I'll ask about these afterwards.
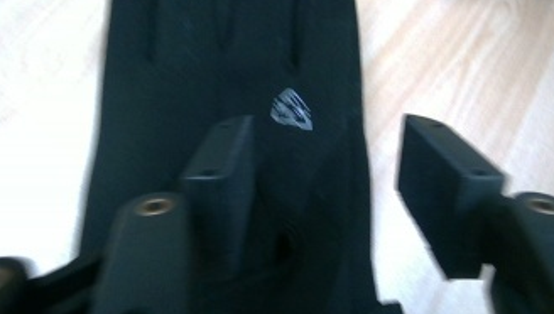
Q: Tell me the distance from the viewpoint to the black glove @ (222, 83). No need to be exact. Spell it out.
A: one hundred fifty-four millimetres
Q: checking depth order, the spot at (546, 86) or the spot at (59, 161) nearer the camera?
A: the spot at (59, 161)
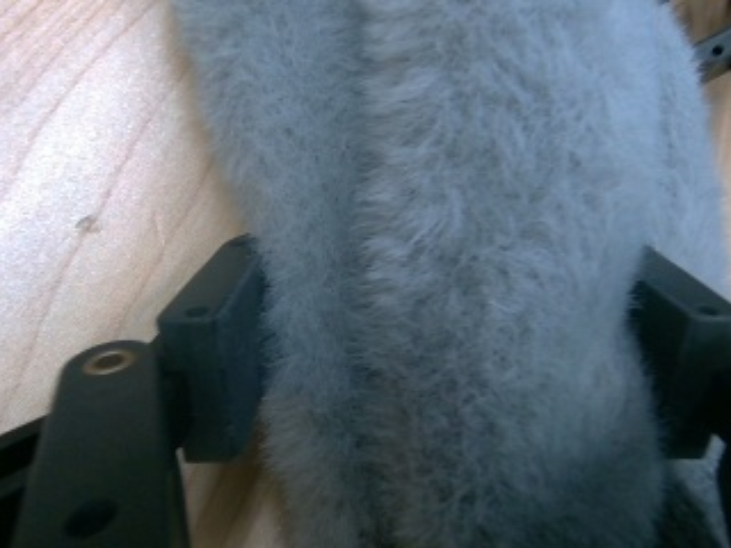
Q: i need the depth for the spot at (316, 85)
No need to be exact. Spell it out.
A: ninety-eight millimetres
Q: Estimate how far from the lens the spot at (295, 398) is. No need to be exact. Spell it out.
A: eighty-eight millimetres
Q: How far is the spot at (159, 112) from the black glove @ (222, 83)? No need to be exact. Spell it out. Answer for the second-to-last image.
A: twenty-eight millimetres
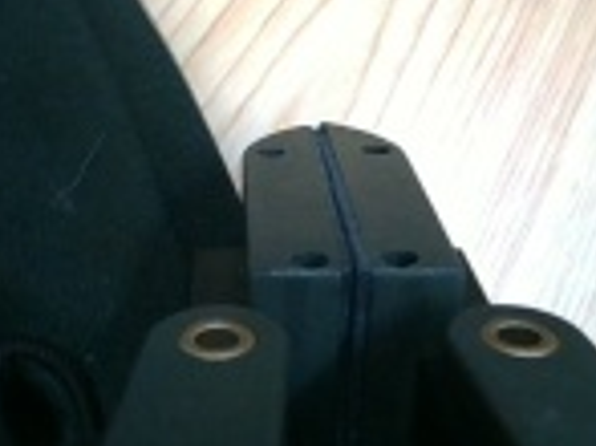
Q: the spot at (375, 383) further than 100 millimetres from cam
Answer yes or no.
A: no
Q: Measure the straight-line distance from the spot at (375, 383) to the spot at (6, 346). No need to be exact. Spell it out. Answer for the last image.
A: thirty-seven millimetres
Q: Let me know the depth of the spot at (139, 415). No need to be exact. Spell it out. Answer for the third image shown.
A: sixty-five millimetres
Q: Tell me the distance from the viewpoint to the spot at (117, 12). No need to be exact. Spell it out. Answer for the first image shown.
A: one hundred sixty-six millimetres
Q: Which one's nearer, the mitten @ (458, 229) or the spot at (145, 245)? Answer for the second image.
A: the mitten @ (458, 229)
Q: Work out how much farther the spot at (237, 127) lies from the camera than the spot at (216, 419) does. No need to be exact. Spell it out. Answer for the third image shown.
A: fifty-two millimetres
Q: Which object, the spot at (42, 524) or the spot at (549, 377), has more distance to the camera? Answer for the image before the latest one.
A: the spot at (549, 377)
